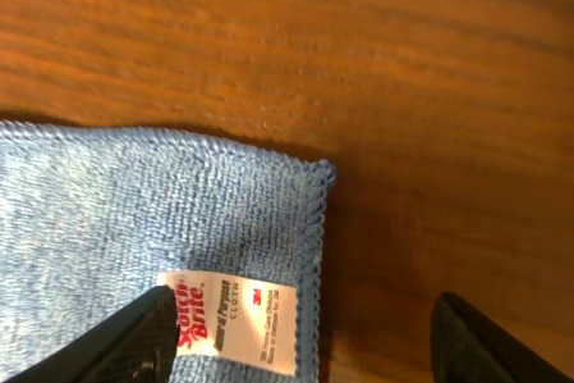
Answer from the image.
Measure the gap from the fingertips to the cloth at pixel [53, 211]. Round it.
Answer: 8 centimeters
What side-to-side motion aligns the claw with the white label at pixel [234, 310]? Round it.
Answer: left 2 centimeters
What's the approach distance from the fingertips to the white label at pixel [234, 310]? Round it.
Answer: 1 centimeter
